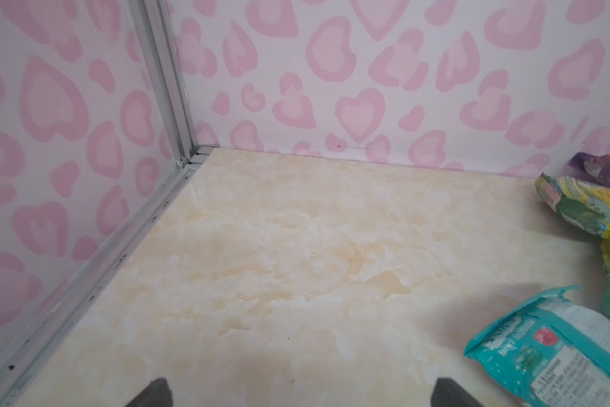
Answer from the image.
<question>Treating the image as a 2D array with row 0 at the bottom, is the teal packet seen at <581, 376> in a higher-numbered row than the green packet seen at <590, 205>?</question>
<answer>no</answer>
<question>To centre the green packet seen at <590, 205> in a zoomed-in view, which direction should the image itself be dragged, left or right?</question>
<answer>left</answer>
<question>To centre the green packet seen at <590, 205> in a zoomed-in view, which direction should the image itself be dragged, left or right?</question>
<answer>left</answer>
